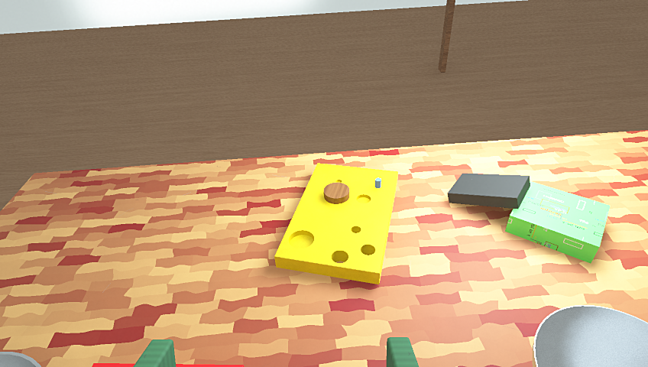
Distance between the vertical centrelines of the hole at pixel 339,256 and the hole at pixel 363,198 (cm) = 12.1
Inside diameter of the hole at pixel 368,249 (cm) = 1.9
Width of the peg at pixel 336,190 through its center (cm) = 3.9
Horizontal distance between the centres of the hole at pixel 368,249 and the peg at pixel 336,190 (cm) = 12.0
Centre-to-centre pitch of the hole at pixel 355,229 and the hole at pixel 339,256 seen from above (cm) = 5.4
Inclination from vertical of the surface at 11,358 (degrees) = 22
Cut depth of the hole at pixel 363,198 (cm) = 0.6
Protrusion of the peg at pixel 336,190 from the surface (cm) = 1.1
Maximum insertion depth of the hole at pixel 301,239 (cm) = 0.9
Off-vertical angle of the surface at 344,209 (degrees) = 90
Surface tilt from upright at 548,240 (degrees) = 0
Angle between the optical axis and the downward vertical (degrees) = 53
